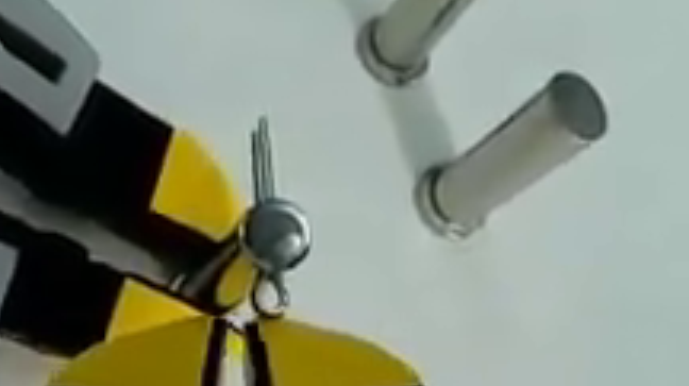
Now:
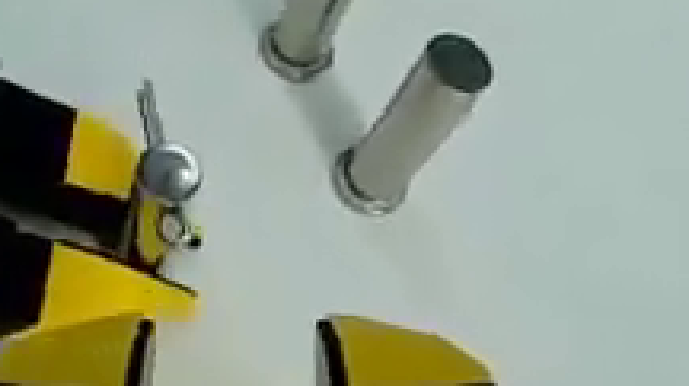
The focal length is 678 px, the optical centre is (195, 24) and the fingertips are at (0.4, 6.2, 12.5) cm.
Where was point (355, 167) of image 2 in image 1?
[442, 187]
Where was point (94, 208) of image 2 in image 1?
[176, 239]
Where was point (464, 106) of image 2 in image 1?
[573, 150]
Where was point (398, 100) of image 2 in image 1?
[503, 129]
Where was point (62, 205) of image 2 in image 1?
[143, 231]
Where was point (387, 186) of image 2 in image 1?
[468, 211]
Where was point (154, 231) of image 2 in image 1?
[245, 290]
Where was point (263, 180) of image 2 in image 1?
[351, 189]
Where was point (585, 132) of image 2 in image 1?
[658, 179]
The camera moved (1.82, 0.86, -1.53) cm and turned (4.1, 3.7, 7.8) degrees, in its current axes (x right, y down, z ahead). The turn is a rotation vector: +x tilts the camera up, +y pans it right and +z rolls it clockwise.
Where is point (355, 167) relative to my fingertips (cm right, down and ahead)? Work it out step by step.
Same point in image 1: (442, 187)
Lens distortion: too large to triangulate
Depth ≈ 20.1 cm
Right of the camera ≈ 4.9 cm
Down from the camera ≈ 4.4 cm
From the fingertips = (right, down, depth) − fingertips = (4.9, 4.4, 20.1) − (0.4, 6.2, 12.5) = (4.5, -1.8, 7.6) cm
Between the fingers? no
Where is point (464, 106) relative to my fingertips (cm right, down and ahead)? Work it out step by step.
Same point in image 1: (573, 150)
Lens distortion: too large to triangulate
Depth ≈ 16.1 cm
Right of the camera ≈ 6.8 cm
Down from the camera ≈ 2.1 cm
From the fingertips = (right, down, depth) − fingertips = (6.8, 2.1, 16.1) − (0.4, 6.2, 12.5) = (6.4, -4.1, 3.6) cm
Between the fingers? no
